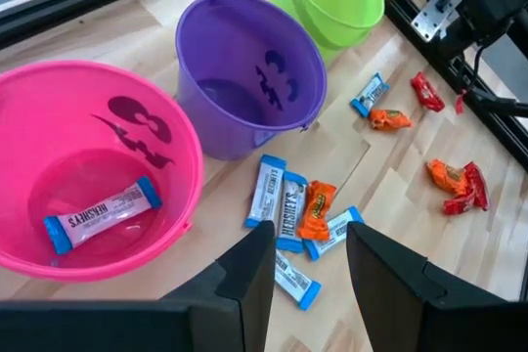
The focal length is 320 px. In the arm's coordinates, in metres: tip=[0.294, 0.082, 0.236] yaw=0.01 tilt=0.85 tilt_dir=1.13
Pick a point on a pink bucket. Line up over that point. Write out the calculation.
Pink bucket: pixel (26, 155)
Spot straight below the gripper: (187, 284)
Error right in the picture ≈ -0.144 m
Error up in the picture ≈ 0.091 m
Picture right, in the arm's axes = (cos(yaw), sin(yaw)) = (cos(0.01), sin(0.01)) = (1.000, 0.010)
Picture up, in the arm's axes = (-sin(yaw), cos(yaw)) = (-0.010, 1.000)
Move = error right * picture right + error up * picture up = -0.144 * (1.000, 0.010) + 0.091 * (-0.010, 1.000) = (-0.145, 0.090) m
Target = tip + move = (0.294, 0.082) + (-0.145, 0.090) = (0.149, 0.172) m
Length of the move = sqrt((-0.145)^2 + 0.090^2) = 0.171 m
Lined up to begin with (within 0.02 m)? 0.171 >= 0.02, so no
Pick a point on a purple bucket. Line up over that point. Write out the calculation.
Purple bucket: pixel (251, 79)
Spot straight below the gripper: (187, 284)
Error right in the picture ≈ 0.046 m
Error up in the picture ≈ 0.242 m
Picture right, in the arm's axes = (cos(yaw), sin(yaw)) = (cos(0.01), sin(0.01)) = (1.000, 0.010)
Picture up, in the arm's axes = (-sin(yaw), cos(yaw)) = (-0.010, 1.000)
Move = error right * picture right + error up * picture up = 0.046 * (1.000, 0.010) + 0.242 * (-0.010, 1.000) = (0.044, 0.242) m
Target = tip + move = (0.294, 0.082) + (0.044, 0.242) = (0.338, 0.324) m
Length of the move = sqrt(0.044^2 + 0.242^2) = 0.246 m
Lined up to begin with (within 0.02 m)? 0.246 >= 0.02, so no
